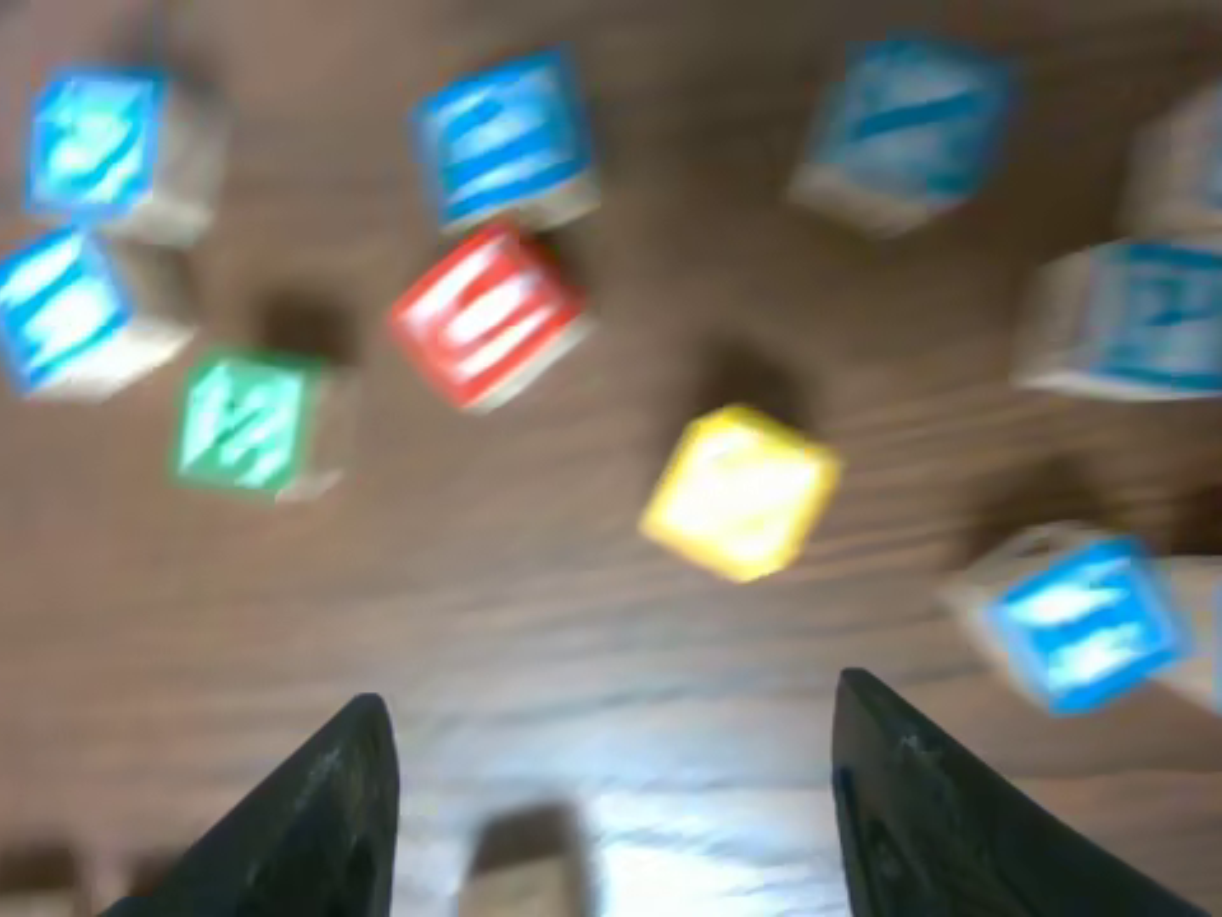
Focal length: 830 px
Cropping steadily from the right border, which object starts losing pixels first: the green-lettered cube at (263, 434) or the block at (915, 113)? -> the block
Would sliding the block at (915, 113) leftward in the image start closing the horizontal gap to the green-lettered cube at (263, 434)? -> yes
